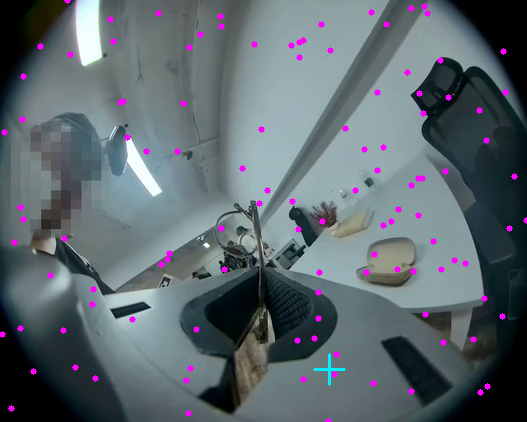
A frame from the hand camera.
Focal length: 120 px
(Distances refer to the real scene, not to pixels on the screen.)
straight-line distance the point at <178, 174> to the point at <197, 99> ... 1.5 meters
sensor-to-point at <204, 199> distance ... 3.1 meters
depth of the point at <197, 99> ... 1.3 meters
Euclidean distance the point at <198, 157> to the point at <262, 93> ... 1.6 meters
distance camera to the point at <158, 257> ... 2.3 meters
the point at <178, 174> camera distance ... 2.3 meters
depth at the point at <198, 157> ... 2.1 meters
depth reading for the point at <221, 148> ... 2.3 meters
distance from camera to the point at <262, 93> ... 1.0 meters
